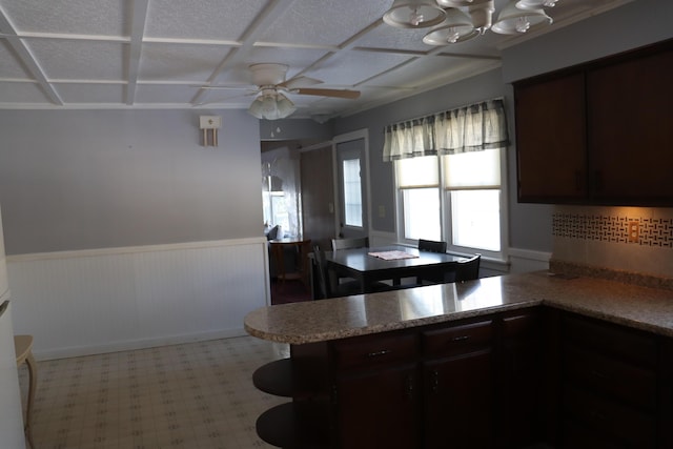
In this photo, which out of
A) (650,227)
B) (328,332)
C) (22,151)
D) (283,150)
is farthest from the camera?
(283,150)

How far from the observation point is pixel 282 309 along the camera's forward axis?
2.60m

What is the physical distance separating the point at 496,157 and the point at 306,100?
6.68 feet

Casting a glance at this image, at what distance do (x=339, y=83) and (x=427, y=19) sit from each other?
8.43 feet

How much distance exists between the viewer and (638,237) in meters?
2.88

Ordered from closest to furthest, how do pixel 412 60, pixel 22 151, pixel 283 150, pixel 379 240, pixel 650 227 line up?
pixel 650 227 < pixel 412 60 < pixel 22 151 < pixel 379 240 < pixel 283 150

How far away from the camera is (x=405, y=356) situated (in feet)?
7.86

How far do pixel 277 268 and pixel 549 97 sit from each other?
214 inches

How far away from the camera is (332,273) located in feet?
14.7

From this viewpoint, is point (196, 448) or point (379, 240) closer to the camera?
point (196, 448)

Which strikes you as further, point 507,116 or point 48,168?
point 48,168

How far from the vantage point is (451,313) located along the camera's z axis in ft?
8.07

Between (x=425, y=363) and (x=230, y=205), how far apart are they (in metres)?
3.29

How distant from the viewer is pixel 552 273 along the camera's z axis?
3363mm

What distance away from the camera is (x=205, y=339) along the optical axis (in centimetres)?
520

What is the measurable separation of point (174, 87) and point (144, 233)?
5.07ft

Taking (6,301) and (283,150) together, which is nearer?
(6,301)

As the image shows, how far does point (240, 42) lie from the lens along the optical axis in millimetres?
2975

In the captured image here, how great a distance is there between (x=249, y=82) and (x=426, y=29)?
1627 millimetres

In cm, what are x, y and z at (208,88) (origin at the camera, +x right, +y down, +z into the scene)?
(-96, -102, 397)

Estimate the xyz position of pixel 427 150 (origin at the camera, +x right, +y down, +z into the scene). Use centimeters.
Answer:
(80, -65, 466)

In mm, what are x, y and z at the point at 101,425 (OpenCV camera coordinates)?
(-1515, 1295, 3418)

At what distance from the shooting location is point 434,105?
15.3ft
